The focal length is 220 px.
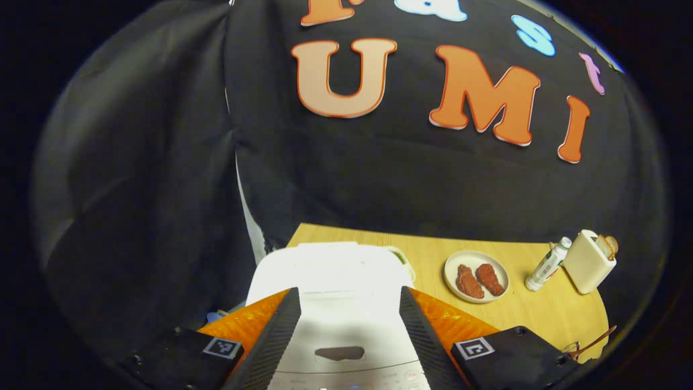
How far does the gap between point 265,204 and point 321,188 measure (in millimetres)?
302

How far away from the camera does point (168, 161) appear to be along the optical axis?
0.465 m

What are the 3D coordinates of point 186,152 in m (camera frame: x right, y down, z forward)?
(-0.506, -0.163, 0.530)

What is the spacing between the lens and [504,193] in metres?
0.584

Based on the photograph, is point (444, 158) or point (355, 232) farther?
point (355, 232)

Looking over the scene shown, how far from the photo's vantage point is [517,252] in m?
0.562

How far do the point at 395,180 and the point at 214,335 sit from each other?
0.641 metres

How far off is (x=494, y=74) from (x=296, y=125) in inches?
25.88

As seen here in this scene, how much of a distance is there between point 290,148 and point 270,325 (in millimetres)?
720

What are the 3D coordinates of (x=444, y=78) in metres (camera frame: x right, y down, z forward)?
(0.267, -0.370, 0.469)

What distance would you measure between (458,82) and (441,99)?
81mm

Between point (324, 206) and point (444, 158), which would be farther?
point (324, 206)

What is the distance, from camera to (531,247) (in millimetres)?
573

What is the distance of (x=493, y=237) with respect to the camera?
681 mm

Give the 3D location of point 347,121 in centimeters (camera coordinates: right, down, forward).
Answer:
(0.2, -24.9, 60.9)

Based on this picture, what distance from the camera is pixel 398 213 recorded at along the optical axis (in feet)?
2.348

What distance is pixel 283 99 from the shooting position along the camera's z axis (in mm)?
639

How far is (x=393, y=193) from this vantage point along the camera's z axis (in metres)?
0.683

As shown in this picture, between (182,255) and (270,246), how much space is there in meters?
0.520

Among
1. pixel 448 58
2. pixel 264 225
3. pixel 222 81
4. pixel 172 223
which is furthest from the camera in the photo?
pixel 264 225

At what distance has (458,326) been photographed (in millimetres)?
82

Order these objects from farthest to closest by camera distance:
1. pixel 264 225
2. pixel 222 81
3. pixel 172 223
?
pixel 264 225 > pixel 222 81 > pixel 172 223

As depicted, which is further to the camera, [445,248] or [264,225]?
[264,225]
